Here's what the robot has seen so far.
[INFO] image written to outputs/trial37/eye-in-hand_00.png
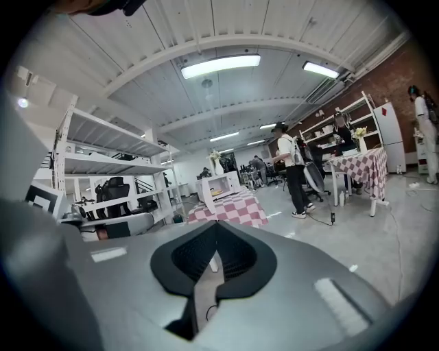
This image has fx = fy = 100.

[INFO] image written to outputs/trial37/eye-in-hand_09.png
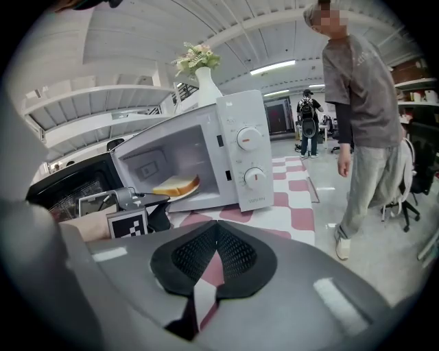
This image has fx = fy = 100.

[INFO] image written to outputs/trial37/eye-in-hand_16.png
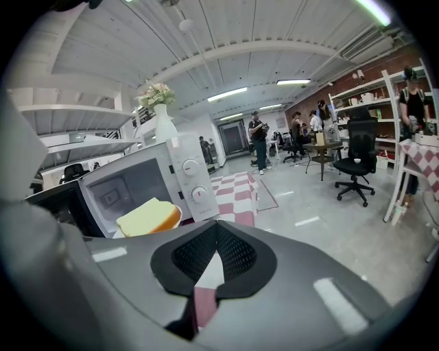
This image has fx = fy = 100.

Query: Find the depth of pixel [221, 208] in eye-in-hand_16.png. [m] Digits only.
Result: 0.35
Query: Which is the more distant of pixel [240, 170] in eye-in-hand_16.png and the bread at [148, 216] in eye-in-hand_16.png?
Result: pixel [240, 170] in eye-in-hand_16.png
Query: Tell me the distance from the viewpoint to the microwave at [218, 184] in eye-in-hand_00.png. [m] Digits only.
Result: 1.35
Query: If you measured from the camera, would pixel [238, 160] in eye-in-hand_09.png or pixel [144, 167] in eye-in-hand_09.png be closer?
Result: pixel [238, 160] in eye-in-hand_09.png
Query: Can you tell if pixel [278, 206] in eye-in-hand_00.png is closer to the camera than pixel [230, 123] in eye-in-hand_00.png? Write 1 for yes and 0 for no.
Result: 1
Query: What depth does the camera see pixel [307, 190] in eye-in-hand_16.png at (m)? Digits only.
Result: 1.41
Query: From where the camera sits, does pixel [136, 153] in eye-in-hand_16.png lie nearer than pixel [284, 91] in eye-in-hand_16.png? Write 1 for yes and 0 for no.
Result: 1
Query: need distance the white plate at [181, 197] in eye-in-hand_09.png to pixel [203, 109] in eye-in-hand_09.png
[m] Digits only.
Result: 0.22
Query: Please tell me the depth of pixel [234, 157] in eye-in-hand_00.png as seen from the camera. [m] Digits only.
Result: 5.31
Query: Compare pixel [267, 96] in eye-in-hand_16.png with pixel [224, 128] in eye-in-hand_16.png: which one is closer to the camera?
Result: pixel [267, 96] in eye-in-hand_16.png
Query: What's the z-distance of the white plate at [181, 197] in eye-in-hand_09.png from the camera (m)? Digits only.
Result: 0.27
